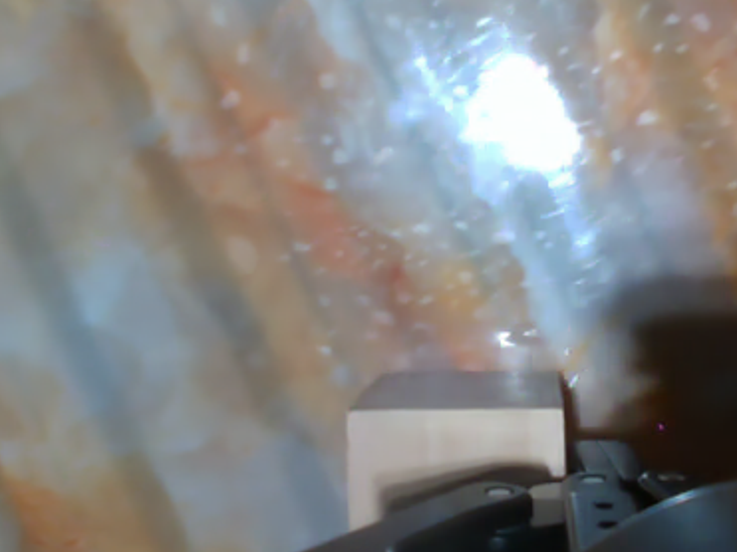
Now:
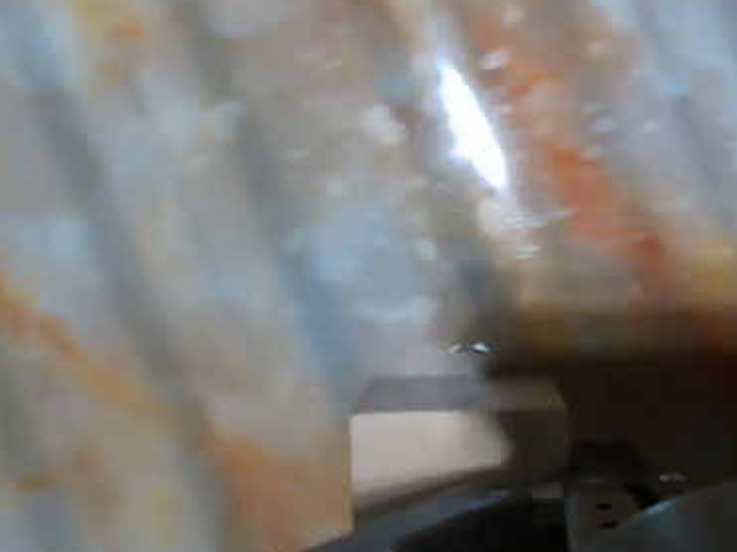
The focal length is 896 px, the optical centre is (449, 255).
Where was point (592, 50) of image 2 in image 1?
[325, 83]
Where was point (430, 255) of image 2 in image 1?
[185, 295]
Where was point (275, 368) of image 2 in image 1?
[52, 410]
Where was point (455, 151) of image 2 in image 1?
[201, 192]
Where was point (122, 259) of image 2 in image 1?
out of view
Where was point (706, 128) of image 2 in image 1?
[438, 151]
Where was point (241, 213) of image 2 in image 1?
[11, 265]
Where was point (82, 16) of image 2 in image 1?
out of view
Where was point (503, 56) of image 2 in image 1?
[237, 96]
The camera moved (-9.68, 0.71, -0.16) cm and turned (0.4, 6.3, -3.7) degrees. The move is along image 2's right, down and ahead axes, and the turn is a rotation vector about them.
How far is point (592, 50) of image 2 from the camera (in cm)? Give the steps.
Match in image 1: (325, 83)
Lens distortion: small
Corrected for the turn = (325, 83) rotated by (-0.4, -6.3, 3.7) degrees = (234, 75)
Parallax in x = 234 − 592 = -358 px
Pixels from centre = 234 − 449 = -215 px
Depth = (focal length × move right − pixels from centre × move ahead) ÷ parallax = (896 × (-9.68) − (-215) × (-0.16)) ÷ (-358) = (-8673.28 − 34.4) ÷ (-358) = -8707.68 ÷ (-358) = 24.3 cm
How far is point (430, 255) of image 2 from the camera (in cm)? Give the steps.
Match in image 1: (185, 295)
Lens distortion: small
Corrected for the turn = (185, 295) rotated by (-0.4, -6.3, 3.7) degrees = (71, 282)
Parallax in x = 71 − 430 = -359 px
Pixels from centre = 71 − 449 = -378 px
Depth = (focal length × move right − pixels from centre × move ahead) ÷ parallax = (896 × (-9.68) − (-378) × (-0.16)) ÷ (-359) = (-8673.28 − 60.48) ÷ (-359) = -8733.76 ÷ (-359) = 24.3 cm
